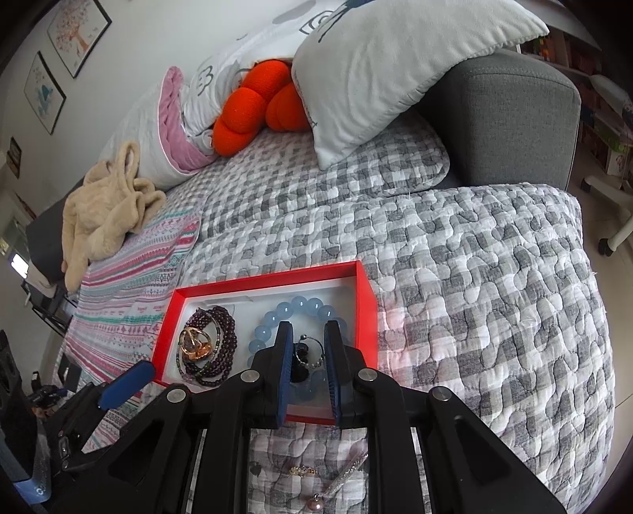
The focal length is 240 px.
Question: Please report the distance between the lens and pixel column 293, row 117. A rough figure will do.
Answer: The camera is 45 centimeters from pixel column 293, row 117.

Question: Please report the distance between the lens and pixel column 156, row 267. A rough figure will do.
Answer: The camera is 50 centimeters from pixel column 156, row 267.

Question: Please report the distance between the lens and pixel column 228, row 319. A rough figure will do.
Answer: The camera is 18 centimeters from pixel column 228, row 319.

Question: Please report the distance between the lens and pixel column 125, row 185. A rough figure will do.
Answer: The camera is 61 centimeters from pixel column 125, row 185.

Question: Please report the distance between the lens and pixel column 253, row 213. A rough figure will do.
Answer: The camera is 38 centimeters from pixel column 253, row 213.

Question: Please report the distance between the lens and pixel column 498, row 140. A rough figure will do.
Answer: The camera is 18 centimeters from pixel column 498, row 140.

